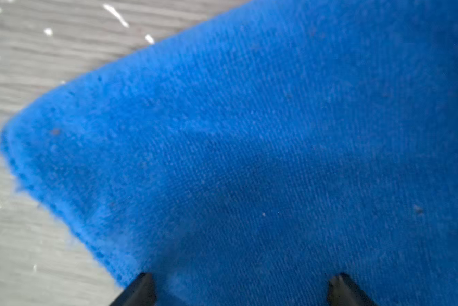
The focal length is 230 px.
### Which way is the blue cloth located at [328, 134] from the fingertips, left or right, and how far (cm)? Reply in plain English.
Relative to the jaws, the side-to-side position of the blue cloth is 2.4 centimetres right.

### Using the camera on my hand, how far up or down is the blue cloth from where I point (cm)? Reply in plain English.
To bring the jaws onto the blue cloth vertically in the wrist view, the gripper should travel 5.9 centimetres up.

### Estimate depth: the blue cloth. Give it in cm. Reply in plain English.
The blue cloth sits 7.5 centimetres from the camera.

